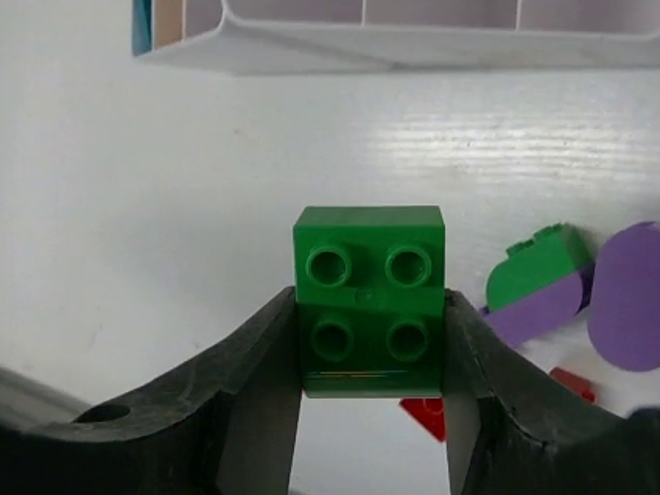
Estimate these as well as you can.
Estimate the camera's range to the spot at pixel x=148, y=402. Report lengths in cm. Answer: Approximately 8.4 cm
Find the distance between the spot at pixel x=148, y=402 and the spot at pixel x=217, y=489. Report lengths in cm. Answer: Approximately 1.5 cm
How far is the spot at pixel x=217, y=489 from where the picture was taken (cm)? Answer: Approximately 7.7 cm
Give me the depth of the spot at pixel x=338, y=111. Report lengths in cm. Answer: Approximately 36.6 cm
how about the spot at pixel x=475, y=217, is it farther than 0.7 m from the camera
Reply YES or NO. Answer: NO
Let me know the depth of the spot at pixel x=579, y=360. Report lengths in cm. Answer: Approximately 29.5 cm
